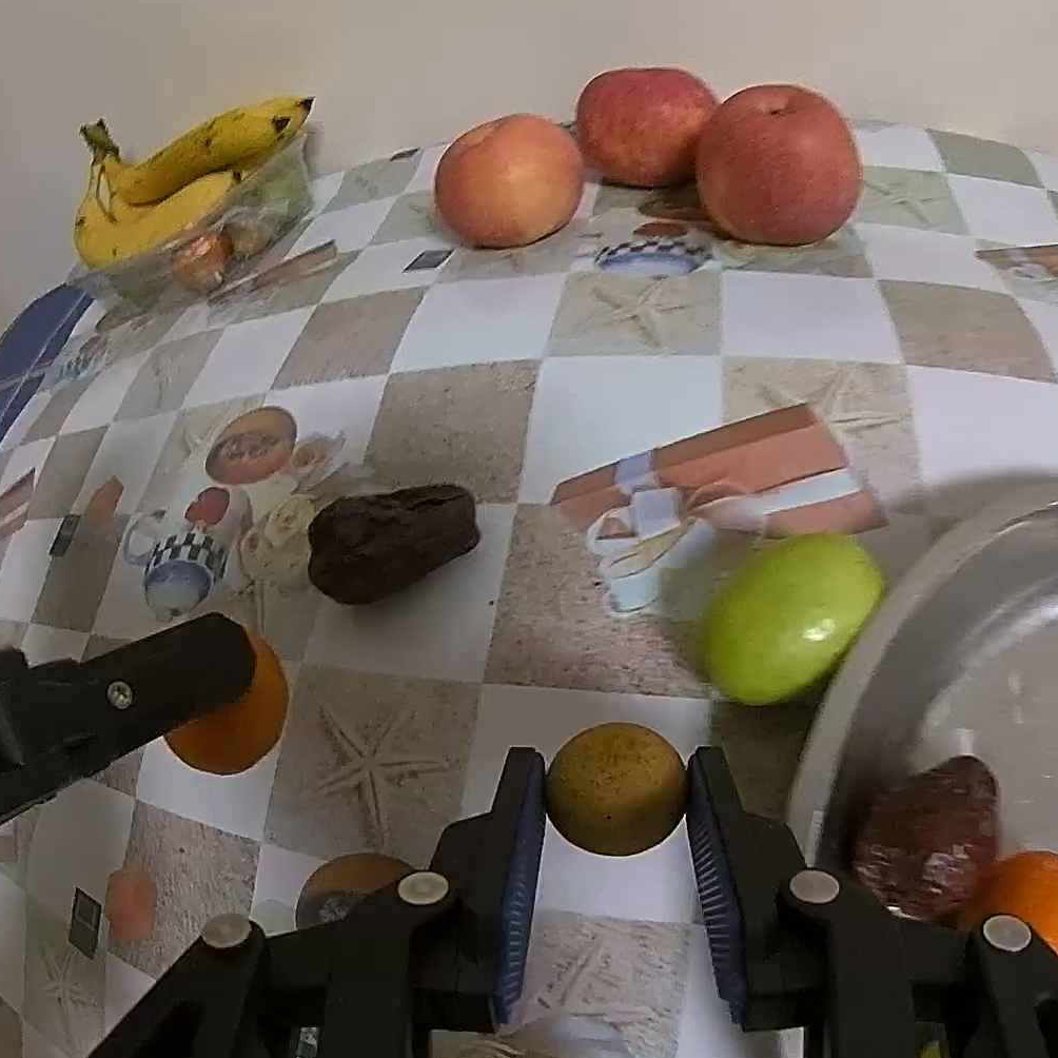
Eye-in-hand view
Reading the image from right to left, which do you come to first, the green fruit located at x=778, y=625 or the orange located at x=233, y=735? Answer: The green fruit.
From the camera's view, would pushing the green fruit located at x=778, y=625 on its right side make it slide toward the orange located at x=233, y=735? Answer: Yes.
